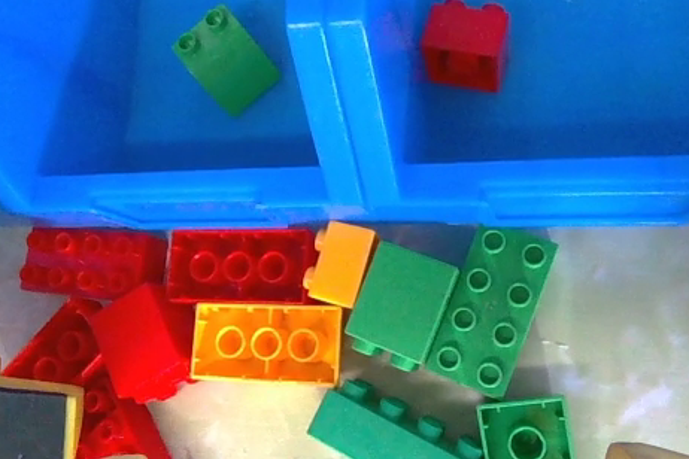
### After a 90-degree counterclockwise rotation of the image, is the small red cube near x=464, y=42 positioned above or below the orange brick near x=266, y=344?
Above.

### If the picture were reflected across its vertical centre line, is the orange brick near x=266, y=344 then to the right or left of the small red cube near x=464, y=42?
Right.

